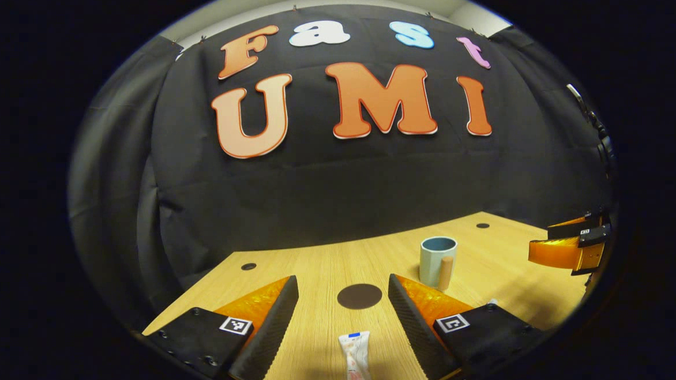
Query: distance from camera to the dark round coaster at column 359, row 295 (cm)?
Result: 34 cm
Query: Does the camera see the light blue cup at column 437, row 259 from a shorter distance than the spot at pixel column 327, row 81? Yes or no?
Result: yes
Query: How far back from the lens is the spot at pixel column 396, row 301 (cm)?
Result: 11 cm
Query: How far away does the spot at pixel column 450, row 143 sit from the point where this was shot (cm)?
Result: 61 cm
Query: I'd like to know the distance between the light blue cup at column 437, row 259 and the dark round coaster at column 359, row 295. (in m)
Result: 0.19 m
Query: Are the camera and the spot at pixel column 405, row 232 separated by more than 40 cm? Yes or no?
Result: yes
